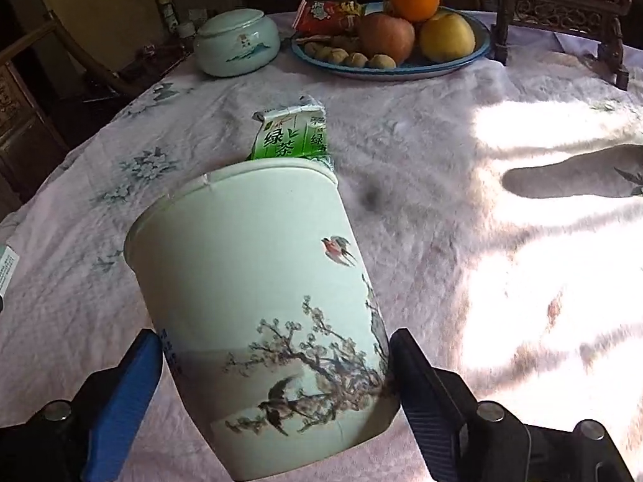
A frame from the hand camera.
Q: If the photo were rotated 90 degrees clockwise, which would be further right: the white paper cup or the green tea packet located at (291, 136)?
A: the green tea packet
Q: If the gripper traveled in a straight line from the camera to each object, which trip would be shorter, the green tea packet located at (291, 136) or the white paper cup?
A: the white paper cup
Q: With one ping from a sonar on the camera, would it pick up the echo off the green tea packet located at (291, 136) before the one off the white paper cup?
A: no
